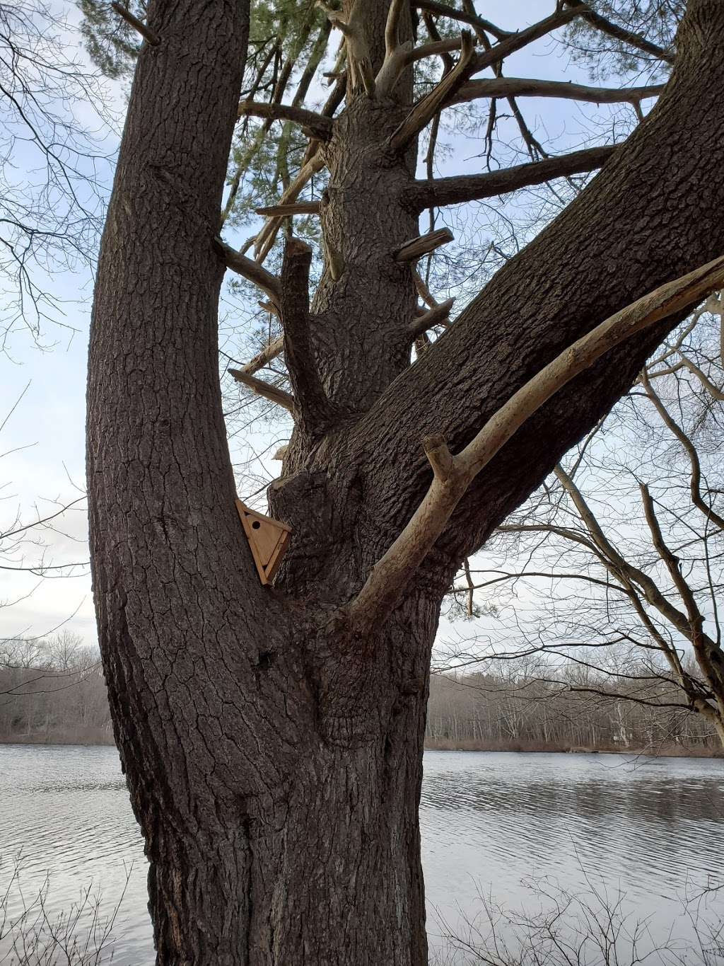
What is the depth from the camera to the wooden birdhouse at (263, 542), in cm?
127.4
